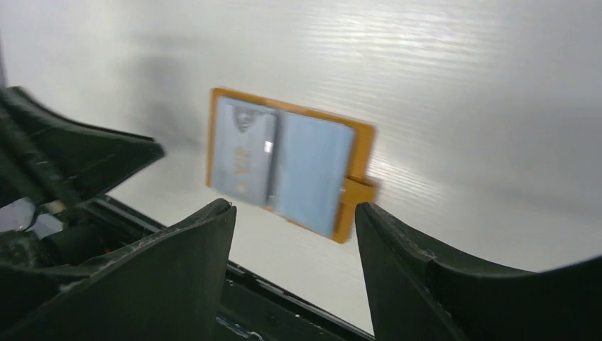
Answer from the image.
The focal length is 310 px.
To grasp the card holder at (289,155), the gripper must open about 9.9 centimeters.
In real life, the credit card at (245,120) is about 9.3 centimeters long.
